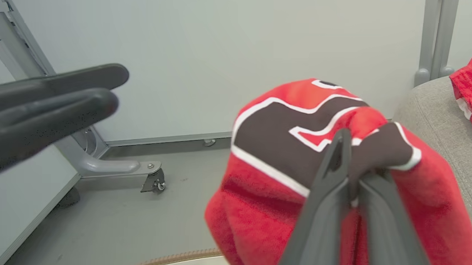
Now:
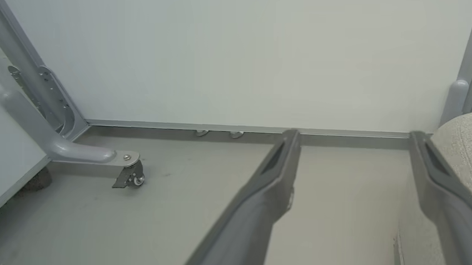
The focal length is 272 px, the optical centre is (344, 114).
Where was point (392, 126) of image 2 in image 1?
hidden
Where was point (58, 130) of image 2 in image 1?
[85, 151]
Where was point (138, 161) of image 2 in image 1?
[160, 169]
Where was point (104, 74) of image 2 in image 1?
[124, 97]
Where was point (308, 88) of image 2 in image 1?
hidden
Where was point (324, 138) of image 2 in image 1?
hidden
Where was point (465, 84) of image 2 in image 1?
[426, 71]
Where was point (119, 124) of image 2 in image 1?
[136, 142]
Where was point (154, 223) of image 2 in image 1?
[181, 217]
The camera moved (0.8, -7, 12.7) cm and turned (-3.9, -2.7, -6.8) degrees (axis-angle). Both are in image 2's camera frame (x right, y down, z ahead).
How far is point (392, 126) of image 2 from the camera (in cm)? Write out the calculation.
In image 1: hidden, so can't triangulate
Depth: about 67.4 cm
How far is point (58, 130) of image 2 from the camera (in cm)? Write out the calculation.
In image 1: (85, 151)
Lens distortion: too large to triangulate
Depth: about 64.1 cm
